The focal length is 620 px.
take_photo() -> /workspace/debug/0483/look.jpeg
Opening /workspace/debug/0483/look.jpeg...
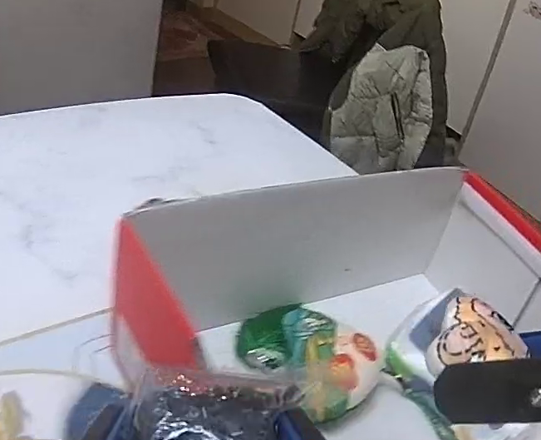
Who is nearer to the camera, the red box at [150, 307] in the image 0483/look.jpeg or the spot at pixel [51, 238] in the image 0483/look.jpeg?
the red box at [150, 307] in the image 0483/look.jpeg
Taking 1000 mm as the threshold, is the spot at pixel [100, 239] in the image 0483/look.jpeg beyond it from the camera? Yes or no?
no
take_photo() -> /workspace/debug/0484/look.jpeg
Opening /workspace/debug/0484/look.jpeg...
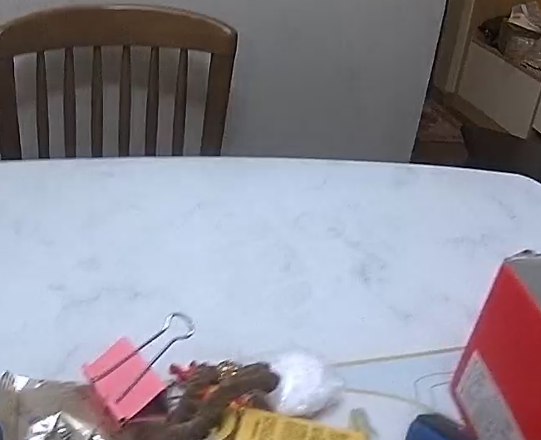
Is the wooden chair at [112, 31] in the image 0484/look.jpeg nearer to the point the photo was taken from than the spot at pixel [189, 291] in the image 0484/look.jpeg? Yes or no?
no
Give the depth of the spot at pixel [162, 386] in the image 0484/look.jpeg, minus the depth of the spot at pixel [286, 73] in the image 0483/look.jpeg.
-1342 mm
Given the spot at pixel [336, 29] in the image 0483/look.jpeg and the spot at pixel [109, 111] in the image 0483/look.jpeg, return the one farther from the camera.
the spot at pixel [336, 29] in the image 0483/look.jpeg
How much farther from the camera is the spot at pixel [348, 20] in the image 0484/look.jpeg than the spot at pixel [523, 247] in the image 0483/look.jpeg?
890 mm
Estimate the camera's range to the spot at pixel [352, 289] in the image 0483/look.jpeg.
473 mm
